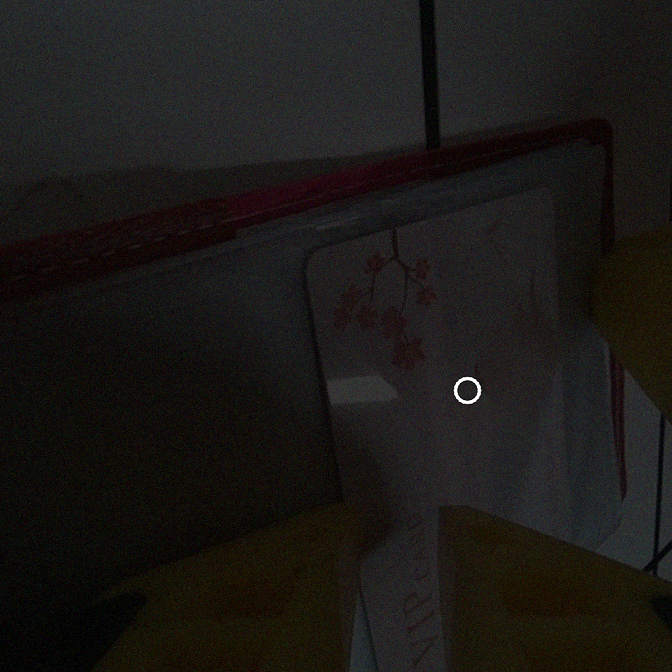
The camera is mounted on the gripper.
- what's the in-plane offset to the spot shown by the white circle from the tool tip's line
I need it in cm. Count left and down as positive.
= [-1.3, -1.1]
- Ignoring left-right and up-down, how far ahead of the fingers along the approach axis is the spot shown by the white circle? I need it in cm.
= 2.4
